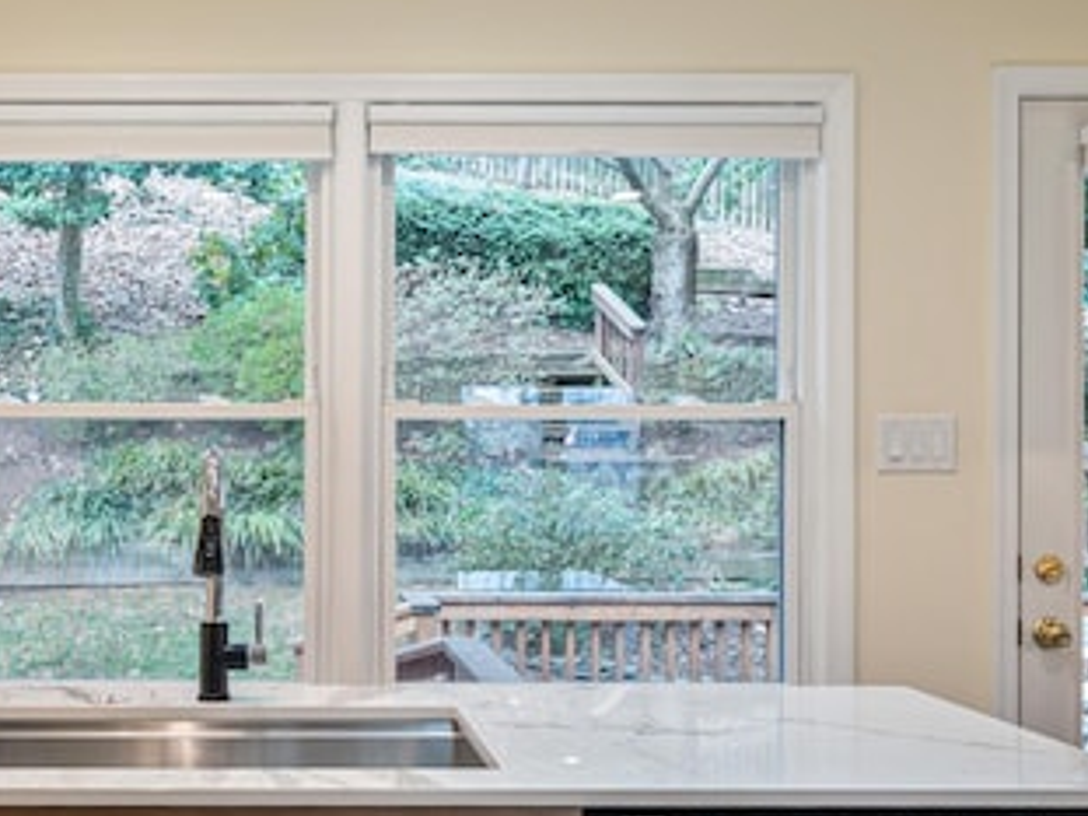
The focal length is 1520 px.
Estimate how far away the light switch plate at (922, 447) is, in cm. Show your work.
Endpoints: (877, 444), (957, 444)
Real size ≈ 17.5 cm
Size in pixels = 957 - 877 = 80 px
Distance = focal length * real size / size in pixels = 1520 * 17.5 / 80 = 332.5 cm
